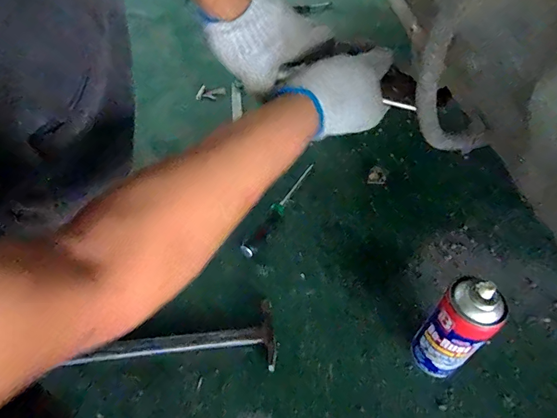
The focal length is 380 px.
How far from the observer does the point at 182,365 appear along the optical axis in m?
0.530

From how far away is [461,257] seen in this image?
0.640 m

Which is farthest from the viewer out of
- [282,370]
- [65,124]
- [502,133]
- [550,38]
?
[282,370]

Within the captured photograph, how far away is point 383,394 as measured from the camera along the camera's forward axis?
512 mm

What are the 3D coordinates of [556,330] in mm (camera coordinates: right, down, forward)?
(409, 178, 564)

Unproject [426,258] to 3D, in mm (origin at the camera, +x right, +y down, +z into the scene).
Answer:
(250, 84, 647)

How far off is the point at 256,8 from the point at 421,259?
0.476m

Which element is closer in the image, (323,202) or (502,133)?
(502,133)

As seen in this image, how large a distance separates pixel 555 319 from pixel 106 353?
2.130 ft

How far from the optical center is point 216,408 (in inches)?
19.87

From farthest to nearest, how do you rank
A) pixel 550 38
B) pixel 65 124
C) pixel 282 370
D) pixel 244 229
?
pixel 244 229 → pixel 282 370 → pixel 65 124 → pixel 550 38

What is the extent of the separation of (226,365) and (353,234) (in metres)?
0.310

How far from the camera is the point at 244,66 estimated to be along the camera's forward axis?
367 mm

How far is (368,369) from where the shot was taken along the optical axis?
53.5 centimetres

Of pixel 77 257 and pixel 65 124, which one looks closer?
pixel 77 257

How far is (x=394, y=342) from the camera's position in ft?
1.841

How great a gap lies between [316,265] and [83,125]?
1.355 feet

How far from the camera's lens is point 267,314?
57.5 cm

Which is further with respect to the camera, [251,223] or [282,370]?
[251,223]

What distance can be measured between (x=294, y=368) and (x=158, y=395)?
0.604 ft

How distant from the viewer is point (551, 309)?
0.582 metres

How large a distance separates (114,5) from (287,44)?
0.525 feet

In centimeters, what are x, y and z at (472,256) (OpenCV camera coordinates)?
(32.4, 8.0, 64.2)
